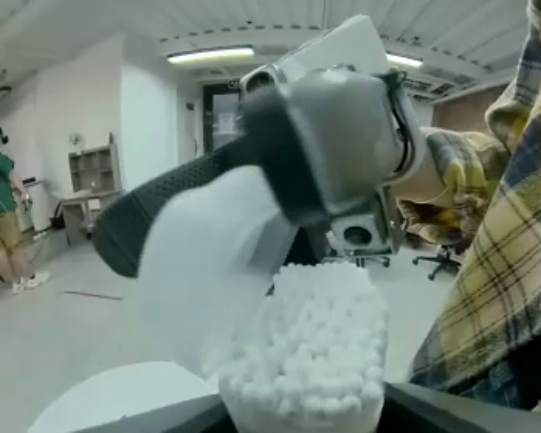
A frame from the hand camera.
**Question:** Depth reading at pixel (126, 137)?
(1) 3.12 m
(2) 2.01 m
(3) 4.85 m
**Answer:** 1

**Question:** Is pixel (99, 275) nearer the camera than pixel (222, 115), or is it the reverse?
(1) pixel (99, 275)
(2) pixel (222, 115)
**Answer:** 1

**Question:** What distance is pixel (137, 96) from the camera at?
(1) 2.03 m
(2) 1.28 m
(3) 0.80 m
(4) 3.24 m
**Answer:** 4

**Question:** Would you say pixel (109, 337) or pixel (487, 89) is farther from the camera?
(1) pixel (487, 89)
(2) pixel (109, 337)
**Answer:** 1

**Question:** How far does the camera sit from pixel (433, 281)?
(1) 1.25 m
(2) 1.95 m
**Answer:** 2

